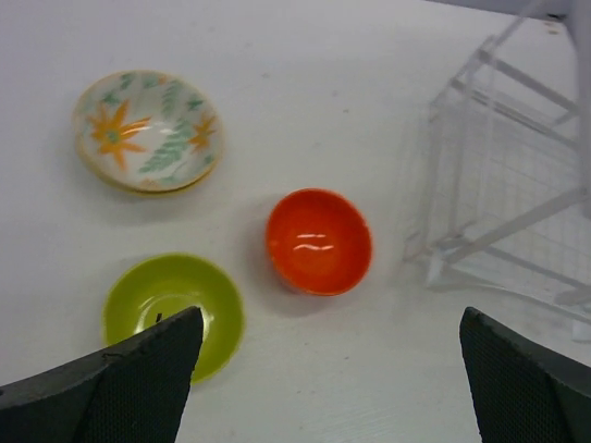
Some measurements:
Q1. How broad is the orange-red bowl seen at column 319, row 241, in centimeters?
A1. 11.0 cm

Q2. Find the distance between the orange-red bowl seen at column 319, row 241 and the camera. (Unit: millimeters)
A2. The depth is 454 mm.

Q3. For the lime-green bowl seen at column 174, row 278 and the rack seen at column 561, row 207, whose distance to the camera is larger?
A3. I'd go with the lime-green bowl.

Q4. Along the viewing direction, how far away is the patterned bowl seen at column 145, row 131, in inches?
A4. The depth is 16.4 in.

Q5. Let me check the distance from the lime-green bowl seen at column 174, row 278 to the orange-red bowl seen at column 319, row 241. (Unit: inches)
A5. Somewhere around 5.9 in.

